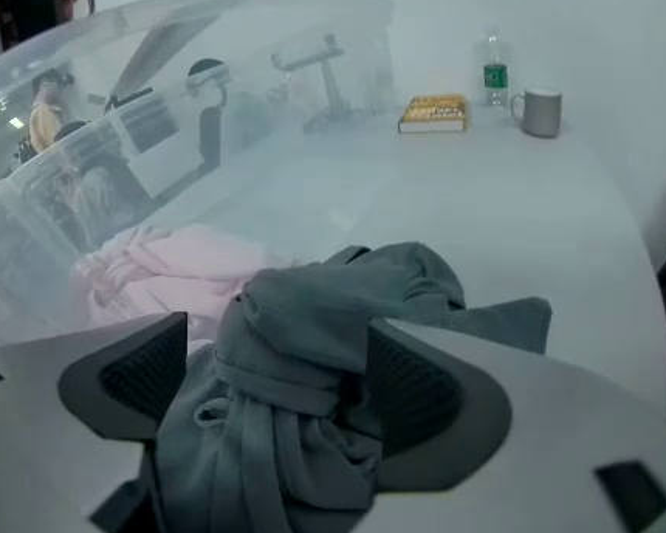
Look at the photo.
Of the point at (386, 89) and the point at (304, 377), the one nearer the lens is the point at (304, 377).
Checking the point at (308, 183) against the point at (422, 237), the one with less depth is the point at (422, 237).
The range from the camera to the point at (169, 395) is 7.5 cm.
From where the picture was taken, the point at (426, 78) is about 57.9 cm away.
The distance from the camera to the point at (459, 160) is 40.5 cm.
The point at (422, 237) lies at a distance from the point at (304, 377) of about 23.3 cm.
